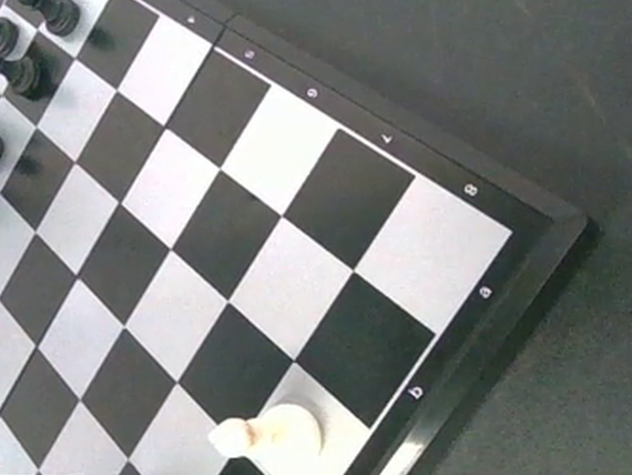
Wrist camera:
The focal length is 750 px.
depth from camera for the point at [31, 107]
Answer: 309 mm.
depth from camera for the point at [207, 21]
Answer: 267 mm.
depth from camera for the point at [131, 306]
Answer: 254 mm.
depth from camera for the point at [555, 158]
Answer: 205 mm.
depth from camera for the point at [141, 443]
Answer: 238 mm.
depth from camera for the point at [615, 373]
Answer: 183 mm.
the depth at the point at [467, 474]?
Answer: 196 mm.
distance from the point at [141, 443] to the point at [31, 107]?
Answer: 151 mm.
